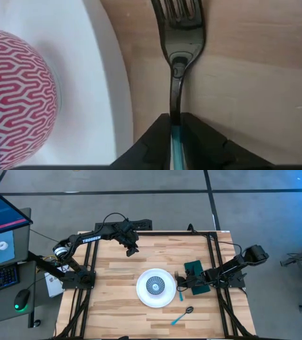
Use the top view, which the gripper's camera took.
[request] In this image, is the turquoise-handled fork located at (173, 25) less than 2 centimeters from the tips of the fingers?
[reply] no
